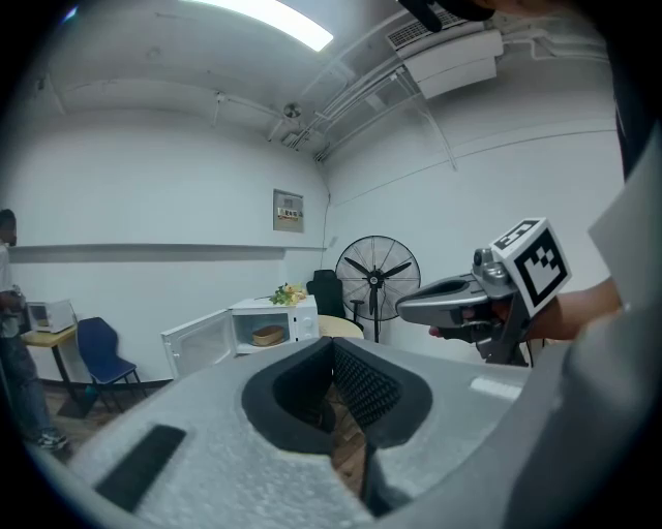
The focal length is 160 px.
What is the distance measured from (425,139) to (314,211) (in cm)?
173.4

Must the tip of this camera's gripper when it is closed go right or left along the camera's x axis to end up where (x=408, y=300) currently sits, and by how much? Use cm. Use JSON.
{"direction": "right", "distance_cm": 8.7}

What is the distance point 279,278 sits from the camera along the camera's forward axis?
1.97 meters

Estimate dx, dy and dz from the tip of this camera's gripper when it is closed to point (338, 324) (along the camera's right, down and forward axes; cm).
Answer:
(4.2, 41.4, 101.4)

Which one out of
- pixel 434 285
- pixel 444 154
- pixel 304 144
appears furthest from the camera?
pixel 304 144

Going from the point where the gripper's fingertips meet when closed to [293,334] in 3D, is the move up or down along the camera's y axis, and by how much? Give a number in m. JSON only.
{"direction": "down", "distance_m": 0.296}

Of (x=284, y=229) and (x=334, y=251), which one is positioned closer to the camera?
(x=284, y=229)

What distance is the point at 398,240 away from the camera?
169.9cm

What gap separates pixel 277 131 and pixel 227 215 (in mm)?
1436

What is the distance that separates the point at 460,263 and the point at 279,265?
204.8cm

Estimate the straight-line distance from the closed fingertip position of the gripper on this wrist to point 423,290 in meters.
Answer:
0.14

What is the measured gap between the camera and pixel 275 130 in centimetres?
165.3

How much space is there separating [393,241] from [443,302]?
1240 millimetres

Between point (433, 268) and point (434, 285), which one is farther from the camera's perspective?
point (433, 268)

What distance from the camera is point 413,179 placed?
4.995 feet

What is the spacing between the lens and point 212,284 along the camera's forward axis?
4.705 ft

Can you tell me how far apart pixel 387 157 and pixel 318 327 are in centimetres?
207.8

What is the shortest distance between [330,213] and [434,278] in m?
1.74

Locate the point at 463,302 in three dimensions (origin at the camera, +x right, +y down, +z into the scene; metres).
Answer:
(0.131, 0.039, 0.127)

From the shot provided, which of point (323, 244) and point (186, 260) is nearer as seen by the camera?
point (186, 260)

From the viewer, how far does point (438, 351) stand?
4.319ft

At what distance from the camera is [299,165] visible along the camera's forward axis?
2140 mm

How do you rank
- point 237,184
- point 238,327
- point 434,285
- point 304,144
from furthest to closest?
point 304,144
point 237,184
point 238,327
point 434,285

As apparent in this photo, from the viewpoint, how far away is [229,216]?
1480mm

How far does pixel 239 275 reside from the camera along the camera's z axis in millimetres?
1640

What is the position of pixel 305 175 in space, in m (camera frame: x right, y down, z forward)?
(-0.407, -1.352, 2.205)

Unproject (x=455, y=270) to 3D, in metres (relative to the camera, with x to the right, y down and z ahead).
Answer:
(1.186, 0.072, 1.276)
